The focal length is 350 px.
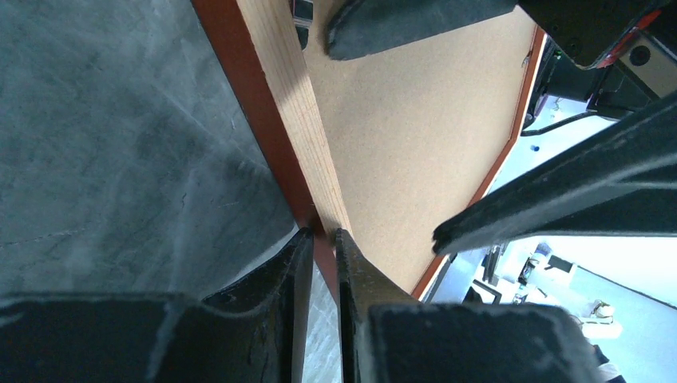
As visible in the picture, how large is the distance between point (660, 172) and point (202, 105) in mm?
108

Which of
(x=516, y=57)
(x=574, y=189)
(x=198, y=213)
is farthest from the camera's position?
(x=516, y=57)

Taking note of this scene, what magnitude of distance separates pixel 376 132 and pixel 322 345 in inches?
6.00

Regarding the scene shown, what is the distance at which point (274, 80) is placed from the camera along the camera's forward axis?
89 mm

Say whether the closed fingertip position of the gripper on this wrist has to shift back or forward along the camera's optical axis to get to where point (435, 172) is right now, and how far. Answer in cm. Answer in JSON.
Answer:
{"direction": "forward", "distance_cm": 10.9}

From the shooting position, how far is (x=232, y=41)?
85 mm

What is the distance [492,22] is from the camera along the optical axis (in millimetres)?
235

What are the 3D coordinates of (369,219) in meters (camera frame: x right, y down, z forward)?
(0.018, 0.015, 0.199)

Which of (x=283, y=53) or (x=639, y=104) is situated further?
(x=639, y=104)

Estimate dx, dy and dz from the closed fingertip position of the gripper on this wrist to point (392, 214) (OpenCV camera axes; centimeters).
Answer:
(4.1, -0.4, 7.4)

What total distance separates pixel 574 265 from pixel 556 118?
2.329 meters

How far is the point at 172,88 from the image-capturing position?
3.45 inches

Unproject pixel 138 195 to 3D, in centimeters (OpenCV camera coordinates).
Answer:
(-5.3, 0.0, 9.1)

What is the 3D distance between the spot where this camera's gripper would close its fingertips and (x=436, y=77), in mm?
115

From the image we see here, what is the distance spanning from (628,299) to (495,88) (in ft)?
8.931

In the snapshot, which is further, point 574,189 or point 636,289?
point 636,289

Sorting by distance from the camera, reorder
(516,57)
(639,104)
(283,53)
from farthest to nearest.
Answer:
(639,104) > (516,57) > (283,53)

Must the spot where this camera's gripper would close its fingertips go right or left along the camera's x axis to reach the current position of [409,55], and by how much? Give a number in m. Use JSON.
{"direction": "right", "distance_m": 0.040}

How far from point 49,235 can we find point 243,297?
0.048 meters

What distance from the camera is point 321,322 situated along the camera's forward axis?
21.8 centimetres

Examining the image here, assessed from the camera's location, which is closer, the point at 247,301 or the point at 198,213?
the point at 247,301

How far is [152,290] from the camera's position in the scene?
0.106 meters

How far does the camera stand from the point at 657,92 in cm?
10.6

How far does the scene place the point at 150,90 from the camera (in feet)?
0.274

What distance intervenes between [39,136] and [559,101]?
0.613m

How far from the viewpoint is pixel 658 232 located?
87mm

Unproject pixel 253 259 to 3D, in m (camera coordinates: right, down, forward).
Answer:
(-0.034, 0.027, 0.140)
